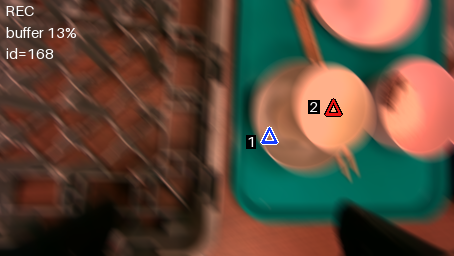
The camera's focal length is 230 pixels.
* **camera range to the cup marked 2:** 8in
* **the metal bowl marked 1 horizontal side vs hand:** Right
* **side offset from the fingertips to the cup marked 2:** Right: 4in
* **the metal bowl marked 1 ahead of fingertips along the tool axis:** 7in
